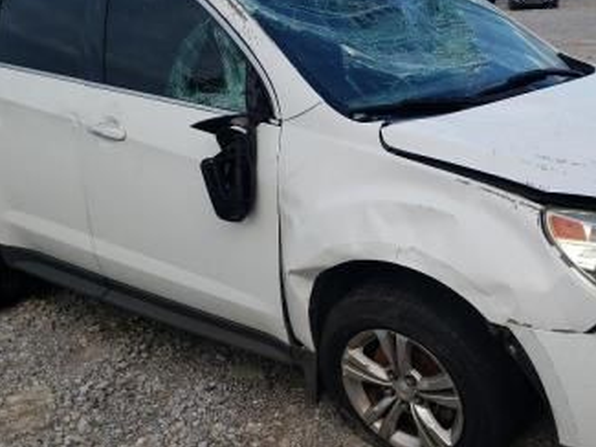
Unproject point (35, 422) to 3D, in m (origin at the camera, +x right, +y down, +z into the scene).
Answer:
(-1.04, 0.80, 4.03)

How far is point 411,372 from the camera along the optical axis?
3199mm

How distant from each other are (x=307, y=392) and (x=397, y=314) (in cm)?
87

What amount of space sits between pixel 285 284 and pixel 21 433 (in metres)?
1.31

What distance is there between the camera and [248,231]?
350cm

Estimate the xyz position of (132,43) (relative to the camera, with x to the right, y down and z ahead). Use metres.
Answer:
(-0.65, -0.72, 3.99)

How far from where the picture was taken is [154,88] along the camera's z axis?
385cm

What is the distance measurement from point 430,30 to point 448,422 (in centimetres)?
162

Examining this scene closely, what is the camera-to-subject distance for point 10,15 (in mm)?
4633

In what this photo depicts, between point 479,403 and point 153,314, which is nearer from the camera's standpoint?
point 479,403

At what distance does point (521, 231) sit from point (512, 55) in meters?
1.49

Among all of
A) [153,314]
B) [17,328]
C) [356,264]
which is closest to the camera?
[356,264]

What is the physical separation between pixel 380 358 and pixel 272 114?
92 cm

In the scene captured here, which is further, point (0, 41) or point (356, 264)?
point (0, 41)

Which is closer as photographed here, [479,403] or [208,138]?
[479,403]

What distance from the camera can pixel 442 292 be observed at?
9.89 ft

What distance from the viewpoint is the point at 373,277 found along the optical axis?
320cm

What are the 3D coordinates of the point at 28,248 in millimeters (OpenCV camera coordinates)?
(-1231, 116, 4650)

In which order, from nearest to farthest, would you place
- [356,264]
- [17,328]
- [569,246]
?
[569,246] < [356,264] < [17,328]

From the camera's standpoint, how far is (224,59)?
11.9 feet

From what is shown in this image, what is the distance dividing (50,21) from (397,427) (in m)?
2.37

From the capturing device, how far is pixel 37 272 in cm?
463

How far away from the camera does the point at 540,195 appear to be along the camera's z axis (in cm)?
272
